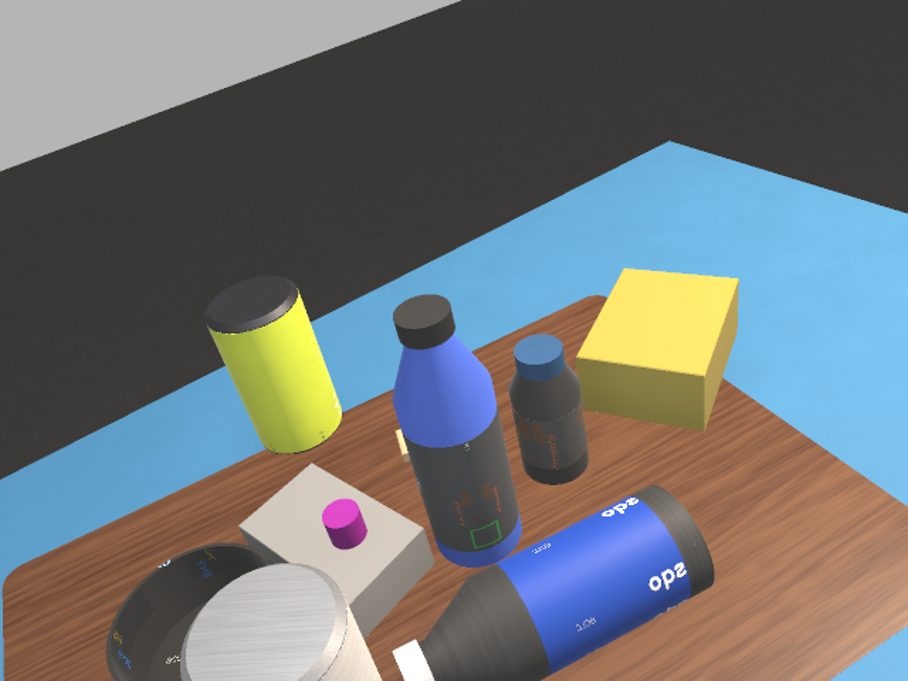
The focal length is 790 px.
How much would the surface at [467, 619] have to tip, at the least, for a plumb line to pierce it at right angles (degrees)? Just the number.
28
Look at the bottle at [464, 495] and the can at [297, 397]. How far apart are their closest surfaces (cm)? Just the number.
12.3
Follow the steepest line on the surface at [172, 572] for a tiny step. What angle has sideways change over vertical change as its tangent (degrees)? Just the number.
2
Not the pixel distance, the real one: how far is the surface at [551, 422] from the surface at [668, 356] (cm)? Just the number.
9.9
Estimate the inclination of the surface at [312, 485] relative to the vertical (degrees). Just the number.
90
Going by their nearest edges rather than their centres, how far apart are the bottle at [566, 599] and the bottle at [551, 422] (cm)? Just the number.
6.2
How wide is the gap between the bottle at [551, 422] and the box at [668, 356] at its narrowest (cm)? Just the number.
2.9
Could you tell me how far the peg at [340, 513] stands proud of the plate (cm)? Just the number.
1.9
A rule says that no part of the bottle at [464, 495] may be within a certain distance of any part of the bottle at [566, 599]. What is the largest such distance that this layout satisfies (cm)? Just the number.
3.1
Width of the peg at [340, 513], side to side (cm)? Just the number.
2.2
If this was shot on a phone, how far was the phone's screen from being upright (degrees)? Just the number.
36
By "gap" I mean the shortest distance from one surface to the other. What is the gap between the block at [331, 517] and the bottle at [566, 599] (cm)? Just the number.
4.2
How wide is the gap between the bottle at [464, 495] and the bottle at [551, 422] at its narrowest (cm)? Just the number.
2.6
